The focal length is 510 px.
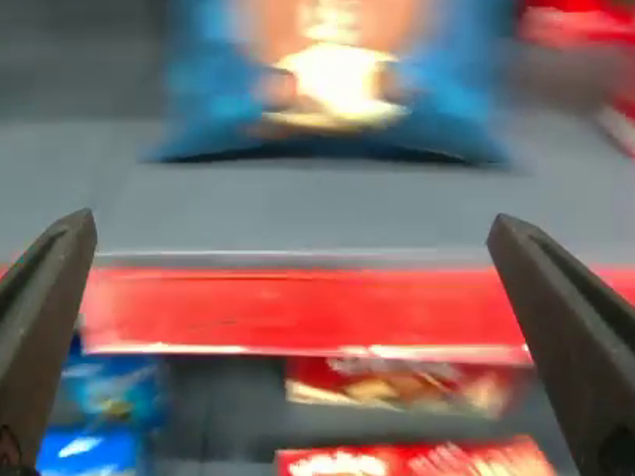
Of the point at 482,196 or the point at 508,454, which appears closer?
the point at 482,196

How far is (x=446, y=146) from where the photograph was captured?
0.977 ft

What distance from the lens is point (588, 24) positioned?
427mm

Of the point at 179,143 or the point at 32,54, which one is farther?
the point at 32,54

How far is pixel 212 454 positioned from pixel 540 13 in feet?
1.796

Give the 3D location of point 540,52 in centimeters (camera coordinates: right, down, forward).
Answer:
(17.0, -14.4, 42.0)

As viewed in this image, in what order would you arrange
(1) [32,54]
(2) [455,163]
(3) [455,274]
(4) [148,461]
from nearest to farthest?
(3) [455,274] < (2) [455,163] < (1) [32,54] < (4) [148,461]

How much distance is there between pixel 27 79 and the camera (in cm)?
38.4

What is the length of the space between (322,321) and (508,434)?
1.564 feet

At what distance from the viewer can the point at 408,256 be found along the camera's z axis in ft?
0.791

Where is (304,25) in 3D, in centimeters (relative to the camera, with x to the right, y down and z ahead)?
(-0.6, -10.1, 24.7)

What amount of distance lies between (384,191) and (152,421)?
451mm

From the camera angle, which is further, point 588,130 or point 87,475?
point 87,475

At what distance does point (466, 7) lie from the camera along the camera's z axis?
0.869ft

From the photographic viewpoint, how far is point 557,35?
432 millimetres

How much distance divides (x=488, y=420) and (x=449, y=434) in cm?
5.3

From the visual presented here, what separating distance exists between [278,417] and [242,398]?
51mm

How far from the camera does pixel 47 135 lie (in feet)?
1.050

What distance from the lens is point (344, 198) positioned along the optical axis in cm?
27.5

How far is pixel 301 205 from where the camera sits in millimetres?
269

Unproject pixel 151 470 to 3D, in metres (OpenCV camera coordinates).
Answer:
(-0.181, 0.254, 0.541)

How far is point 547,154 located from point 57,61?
14.65 inches

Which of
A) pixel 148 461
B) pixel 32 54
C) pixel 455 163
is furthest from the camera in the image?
pixel 148 461
